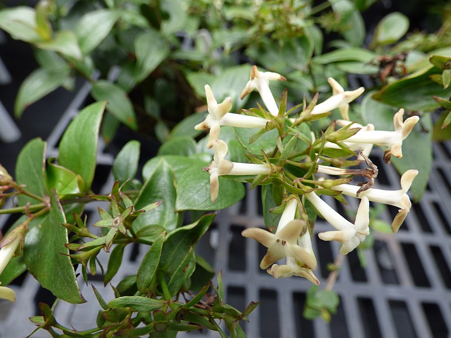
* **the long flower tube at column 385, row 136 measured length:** 0.019m
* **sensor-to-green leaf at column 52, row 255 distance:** 0.091m
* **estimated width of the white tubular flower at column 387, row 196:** 0.011m
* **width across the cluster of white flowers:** 0.043m
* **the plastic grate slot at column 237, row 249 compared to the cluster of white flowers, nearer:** the cluster of white flowers
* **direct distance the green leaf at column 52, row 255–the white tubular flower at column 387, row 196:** 0.067m
